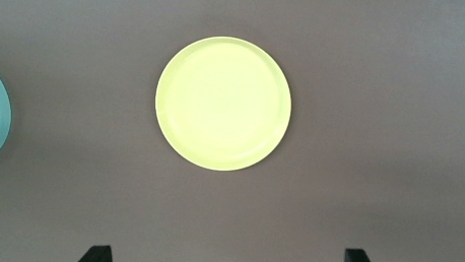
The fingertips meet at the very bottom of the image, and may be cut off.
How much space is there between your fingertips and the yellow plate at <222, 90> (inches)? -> About 15.6 in.
